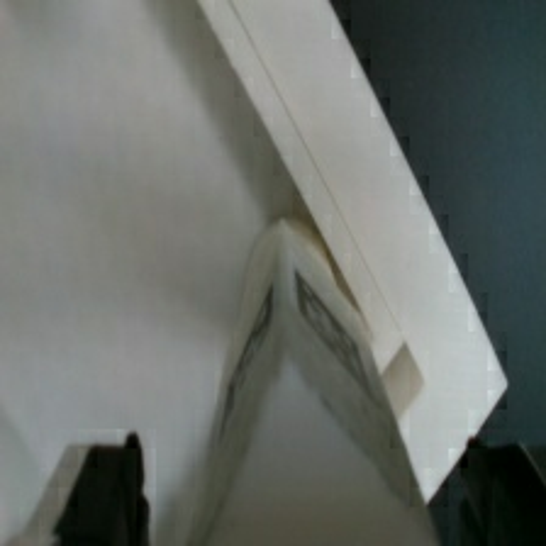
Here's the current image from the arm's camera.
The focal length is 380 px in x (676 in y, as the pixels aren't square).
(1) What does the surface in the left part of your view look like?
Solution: It is a plain, pale off-white or greyish surface with soft shadows across it.
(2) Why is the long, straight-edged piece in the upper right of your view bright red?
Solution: It isn't red; it's white or cream.
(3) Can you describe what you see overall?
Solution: The view is a blurry close-up of pale, off-white shapes. A tapered object with dark patterned patches on its sides rises from the bottom, next to a long white piece that runs diagonally on the right. A dark blue-grey area fills the upper right, and dark gripper tips show at the bottom left and right.
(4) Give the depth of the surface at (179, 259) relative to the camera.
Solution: 14.5 centimetres
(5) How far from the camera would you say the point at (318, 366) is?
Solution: 6.4 centimetres
